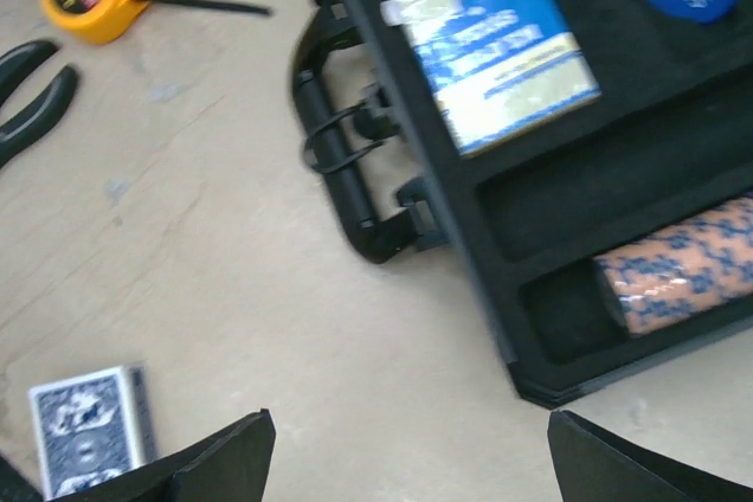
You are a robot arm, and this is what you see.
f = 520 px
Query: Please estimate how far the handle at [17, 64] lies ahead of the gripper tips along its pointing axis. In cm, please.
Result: Approximately 27.0 cm
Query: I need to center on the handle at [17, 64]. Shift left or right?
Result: Left
